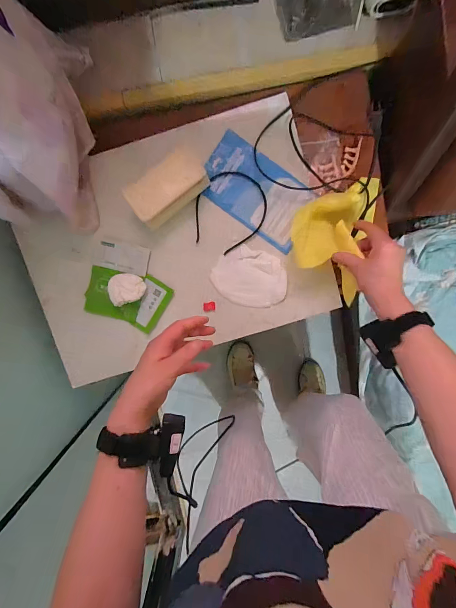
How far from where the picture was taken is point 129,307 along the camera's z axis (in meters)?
0.599

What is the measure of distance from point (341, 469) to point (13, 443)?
1.741 feet

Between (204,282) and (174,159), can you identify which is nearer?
(174,159)

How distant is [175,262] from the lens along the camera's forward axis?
1.951ft

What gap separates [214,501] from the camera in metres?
0.559

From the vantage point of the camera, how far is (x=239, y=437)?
0.680 meters

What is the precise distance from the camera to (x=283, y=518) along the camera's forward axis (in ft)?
0.953

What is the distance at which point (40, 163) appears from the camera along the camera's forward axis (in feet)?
1.424

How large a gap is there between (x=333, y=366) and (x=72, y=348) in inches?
36.37

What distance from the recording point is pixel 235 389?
111.6cm

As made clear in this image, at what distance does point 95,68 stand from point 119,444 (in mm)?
594

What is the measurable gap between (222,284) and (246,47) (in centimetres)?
42.1

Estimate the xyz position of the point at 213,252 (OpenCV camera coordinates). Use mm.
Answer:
(-27, -96, 590)

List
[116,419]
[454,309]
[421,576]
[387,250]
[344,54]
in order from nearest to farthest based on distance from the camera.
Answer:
1. [421,576]
2. [116,419]
3. [387,250]
4. [344,54]
5. [454,309]

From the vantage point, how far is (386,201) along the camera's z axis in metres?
0.584

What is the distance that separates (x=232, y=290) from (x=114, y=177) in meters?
0.290

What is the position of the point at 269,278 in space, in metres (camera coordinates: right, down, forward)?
(0.079, -0.049, 0.594)

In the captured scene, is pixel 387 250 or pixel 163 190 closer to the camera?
pixel 387 250

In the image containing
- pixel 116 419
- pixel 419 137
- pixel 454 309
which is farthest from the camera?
pixel 454 309

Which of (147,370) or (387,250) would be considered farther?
(387,250)

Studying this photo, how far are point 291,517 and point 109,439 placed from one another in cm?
20.7

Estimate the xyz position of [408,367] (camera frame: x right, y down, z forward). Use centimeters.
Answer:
(21.5, 7.5, 37.4)

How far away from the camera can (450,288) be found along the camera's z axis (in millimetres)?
693
